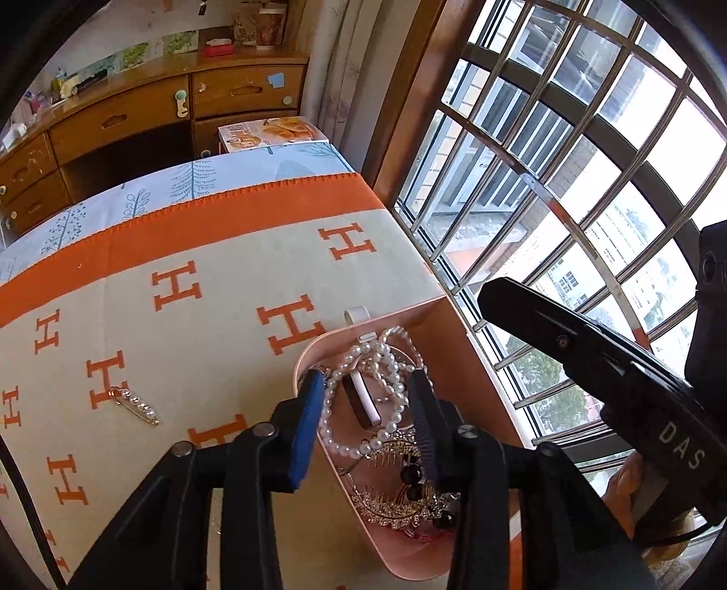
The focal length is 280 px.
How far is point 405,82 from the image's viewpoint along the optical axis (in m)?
0.507

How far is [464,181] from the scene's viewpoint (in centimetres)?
109.3

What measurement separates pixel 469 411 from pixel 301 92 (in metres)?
0.903

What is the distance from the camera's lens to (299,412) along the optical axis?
8.9cm

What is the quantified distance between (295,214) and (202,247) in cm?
10.4

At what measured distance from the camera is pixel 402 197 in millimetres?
828

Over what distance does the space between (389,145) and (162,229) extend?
625 mm

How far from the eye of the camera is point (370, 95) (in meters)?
0.635

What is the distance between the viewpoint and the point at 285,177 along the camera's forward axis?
316 millimetres

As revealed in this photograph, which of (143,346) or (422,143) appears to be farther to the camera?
(422,143)

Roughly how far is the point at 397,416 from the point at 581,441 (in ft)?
1.965

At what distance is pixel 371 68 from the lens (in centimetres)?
57.9

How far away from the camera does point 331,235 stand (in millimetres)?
279

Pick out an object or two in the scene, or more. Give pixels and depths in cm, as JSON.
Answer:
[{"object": "pink box", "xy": [318, 350], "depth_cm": 17.6}, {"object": "pearl pin", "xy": [136, 405], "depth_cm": 15.0}]

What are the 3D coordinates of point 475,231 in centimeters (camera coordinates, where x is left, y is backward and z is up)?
(-55.3, -124.4, 37.4)

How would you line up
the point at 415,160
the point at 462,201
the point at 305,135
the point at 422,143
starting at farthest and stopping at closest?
the point at 462,201 > the point at 415,160 > the point at 422,143 > the point at 305,135

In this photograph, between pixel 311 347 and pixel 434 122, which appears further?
pixel 434 122

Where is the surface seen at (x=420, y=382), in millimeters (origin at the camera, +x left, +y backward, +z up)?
(-23, -106, -29)
